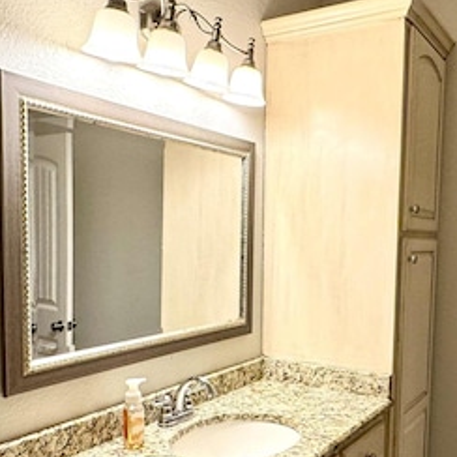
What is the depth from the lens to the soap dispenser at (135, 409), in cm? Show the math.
Edges: (134, 377), (133, 449)
Real size across the line of sight ≈ 18.5 cm
Apparent size = √((134 - 133)² + (449 - 377)²) = 72 px
Focal length ≈ 540 px
Distance from the camera = focal length × real size / apparent size = 540 × 18.5 / 72 = 138.8 cm
